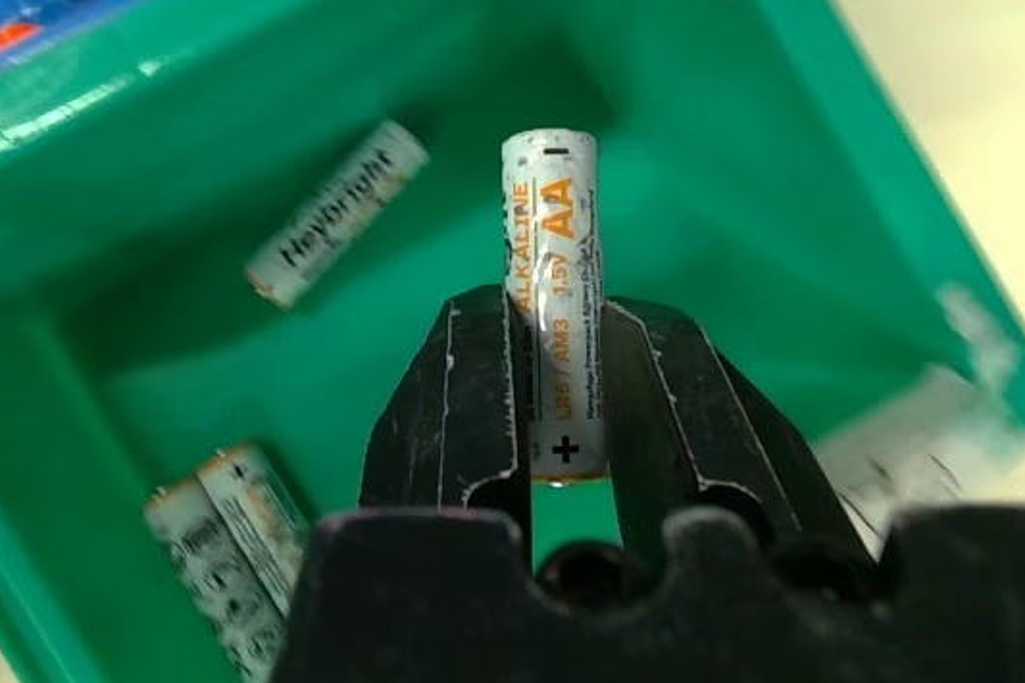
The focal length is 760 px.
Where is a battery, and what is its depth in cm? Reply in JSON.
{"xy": [554, 262], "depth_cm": 10.1}
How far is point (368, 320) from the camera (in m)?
0.172
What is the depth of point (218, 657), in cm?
15.4
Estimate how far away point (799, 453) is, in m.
0.070
